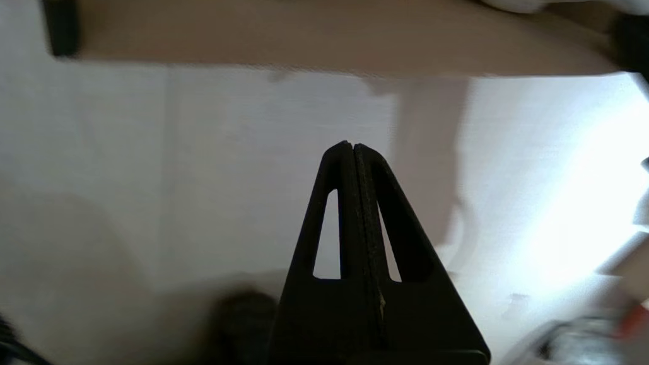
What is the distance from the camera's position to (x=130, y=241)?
1.047ft

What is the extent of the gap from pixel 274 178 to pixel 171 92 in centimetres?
11.6

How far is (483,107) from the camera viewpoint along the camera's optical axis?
0.43 meters

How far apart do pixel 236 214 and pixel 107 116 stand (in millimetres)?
135

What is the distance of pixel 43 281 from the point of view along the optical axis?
30.1 cm

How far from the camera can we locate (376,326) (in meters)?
0.07

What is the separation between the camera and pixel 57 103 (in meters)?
0.24

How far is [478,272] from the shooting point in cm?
64.2

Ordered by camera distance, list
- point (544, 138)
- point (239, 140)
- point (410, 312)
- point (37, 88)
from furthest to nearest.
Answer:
1. point (544, 138)
2. point (239, 140)
3. point (37, 88)
4. point (410, 312)

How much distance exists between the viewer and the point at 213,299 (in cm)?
40.0

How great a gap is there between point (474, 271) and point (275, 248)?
1.211ft

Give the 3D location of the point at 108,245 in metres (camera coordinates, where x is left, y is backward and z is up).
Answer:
(0.165, -0.311, -0.048)

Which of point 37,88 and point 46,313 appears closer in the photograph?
point 37,88

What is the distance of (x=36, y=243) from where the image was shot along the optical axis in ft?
0.93

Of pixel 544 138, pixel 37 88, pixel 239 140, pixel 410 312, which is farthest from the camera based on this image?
pixel 544 138

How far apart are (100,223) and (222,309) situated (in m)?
0.16

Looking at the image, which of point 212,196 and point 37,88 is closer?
point 37,88

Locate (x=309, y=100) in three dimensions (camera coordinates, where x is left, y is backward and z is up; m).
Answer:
(0.012, -0.325, 0.065)

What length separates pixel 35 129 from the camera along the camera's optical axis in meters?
0.24

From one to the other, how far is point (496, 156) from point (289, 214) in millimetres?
262

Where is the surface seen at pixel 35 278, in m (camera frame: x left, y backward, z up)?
(0.212, -0.297, -0.070)

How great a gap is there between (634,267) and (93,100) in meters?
1.06
